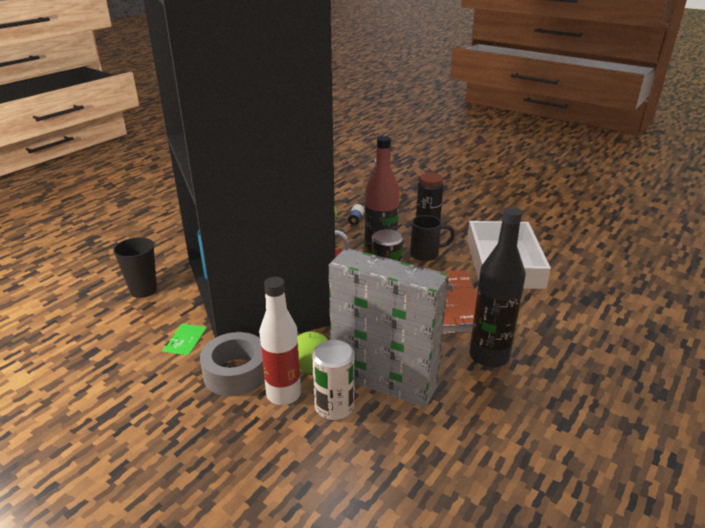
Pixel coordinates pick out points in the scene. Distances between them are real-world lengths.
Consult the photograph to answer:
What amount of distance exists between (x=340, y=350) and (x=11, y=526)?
1.693 feet

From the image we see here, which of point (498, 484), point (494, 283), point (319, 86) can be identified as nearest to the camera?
point (498, 484)

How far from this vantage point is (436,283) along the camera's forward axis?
88.0 centimetres

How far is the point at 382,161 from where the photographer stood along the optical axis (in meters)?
1.24

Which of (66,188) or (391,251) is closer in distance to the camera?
(391,251)

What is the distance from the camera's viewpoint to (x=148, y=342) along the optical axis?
44.56 inches

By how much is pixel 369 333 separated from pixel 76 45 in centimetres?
157.2

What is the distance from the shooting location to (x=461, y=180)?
1.77 metres

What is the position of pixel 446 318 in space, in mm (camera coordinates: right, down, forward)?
(186, 108, 1165)

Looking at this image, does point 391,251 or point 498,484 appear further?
point 391,251

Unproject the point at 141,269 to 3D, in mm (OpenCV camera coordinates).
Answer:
(-437, 12, 1215)

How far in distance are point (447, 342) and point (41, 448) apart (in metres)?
0.71

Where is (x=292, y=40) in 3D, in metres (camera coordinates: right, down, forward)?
(-0.089, -0.331, 0.868)

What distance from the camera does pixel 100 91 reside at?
6.049 feet

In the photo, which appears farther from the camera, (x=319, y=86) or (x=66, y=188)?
(x=66, y=188)

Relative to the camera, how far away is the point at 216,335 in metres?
1.13

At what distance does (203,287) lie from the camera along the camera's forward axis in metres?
1.27

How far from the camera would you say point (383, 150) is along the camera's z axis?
122.3 cm

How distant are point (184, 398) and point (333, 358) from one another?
0.29 meters

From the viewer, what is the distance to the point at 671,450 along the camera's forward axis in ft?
2.99

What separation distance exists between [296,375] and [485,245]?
0.67 metres

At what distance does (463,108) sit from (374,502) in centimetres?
185.9

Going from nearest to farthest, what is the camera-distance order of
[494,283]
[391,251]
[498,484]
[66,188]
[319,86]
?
1. [498,484]
2. [319,86]
3. [494,283]
4. [391,251]
5. [66,188]
